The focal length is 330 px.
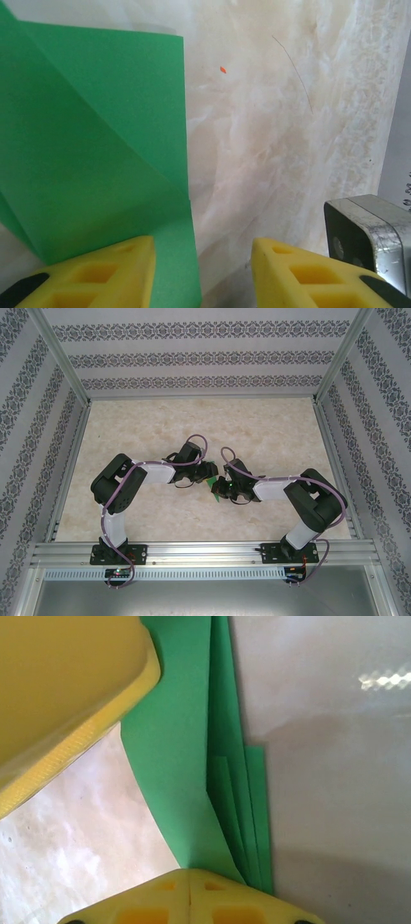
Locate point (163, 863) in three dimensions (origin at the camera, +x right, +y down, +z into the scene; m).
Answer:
(-0.013, 0.029, 0.103)

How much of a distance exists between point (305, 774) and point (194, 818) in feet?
0.106

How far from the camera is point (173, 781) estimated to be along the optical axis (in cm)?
8.7

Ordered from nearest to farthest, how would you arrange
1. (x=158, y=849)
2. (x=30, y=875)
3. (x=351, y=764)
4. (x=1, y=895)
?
(x=351, y=764) < (x=158, y=849) < (x=30, y=875) < (x=1, y=895)

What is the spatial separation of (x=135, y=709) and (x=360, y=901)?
69 mm

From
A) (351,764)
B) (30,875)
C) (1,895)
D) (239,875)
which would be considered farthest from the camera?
(1,895)

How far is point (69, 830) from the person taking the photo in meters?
0.140

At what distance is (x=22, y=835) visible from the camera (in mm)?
180

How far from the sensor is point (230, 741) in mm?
74

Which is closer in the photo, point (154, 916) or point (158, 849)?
point (154, 916)

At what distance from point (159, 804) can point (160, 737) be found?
20 mm

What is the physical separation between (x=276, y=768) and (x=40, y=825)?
13.4 centimetres

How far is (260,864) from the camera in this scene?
0.253 feet

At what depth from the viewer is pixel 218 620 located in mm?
68

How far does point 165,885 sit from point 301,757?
0.145 ft

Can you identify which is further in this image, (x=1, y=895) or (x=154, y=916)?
(x=1, y=895)

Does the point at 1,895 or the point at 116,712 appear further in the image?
the point at 1,895

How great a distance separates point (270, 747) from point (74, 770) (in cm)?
8.4

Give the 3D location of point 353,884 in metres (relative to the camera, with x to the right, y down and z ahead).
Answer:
(0.029, 0.022, 0.066)

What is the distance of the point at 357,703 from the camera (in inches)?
2.26

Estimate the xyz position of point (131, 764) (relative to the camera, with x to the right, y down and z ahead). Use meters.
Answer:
(-0.022, -0.002, 0.097)

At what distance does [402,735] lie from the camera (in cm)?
5.4

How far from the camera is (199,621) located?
6.9 cm
